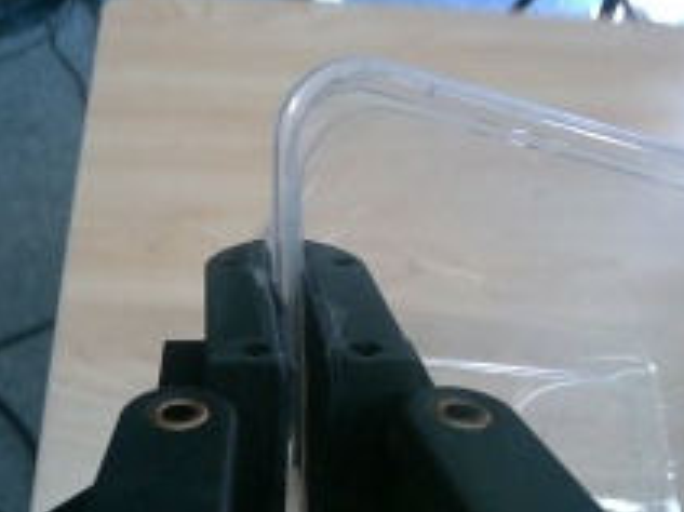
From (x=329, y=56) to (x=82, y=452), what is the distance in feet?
0.83

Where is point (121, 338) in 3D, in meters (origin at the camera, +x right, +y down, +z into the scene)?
(-0.082, 0.031, 0.251)

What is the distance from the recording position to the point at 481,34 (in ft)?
1.41

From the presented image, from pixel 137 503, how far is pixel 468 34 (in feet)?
1.34

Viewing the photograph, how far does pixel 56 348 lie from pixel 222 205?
0.317 feet

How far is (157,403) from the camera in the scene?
0.237 feet

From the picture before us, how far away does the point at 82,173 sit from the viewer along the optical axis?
30.1 cm

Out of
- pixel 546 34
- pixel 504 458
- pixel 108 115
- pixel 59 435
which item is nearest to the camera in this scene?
pixel 504 458

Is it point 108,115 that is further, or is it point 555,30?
point 555,30

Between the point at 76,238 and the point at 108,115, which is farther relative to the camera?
the point at 108,115

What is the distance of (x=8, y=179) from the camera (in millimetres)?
1112

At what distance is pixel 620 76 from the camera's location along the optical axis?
16.74 inches

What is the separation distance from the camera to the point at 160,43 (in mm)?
372

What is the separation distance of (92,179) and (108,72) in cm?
7.8

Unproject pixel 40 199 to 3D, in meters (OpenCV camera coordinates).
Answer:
(-0.497, -0.095, 1.101)

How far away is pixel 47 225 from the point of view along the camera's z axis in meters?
1.07

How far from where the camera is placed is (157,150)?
12.55 inches

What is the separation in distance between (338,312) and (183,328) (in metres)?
0.18

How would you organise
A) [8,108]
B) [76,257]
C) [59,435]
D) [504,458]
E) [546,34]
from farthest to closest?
[8,108] > [546,34] > [76,257] > [59,435] > [504,458]

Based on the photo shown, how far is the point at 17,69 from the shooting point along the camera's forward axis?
128.9cm

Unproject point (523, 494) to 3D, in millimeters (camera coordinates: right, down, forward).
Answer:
(15, 21, 64)

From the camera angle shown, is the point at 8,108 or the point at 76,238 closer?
the point at 76,238

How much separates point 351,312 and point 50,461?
170 millimetres
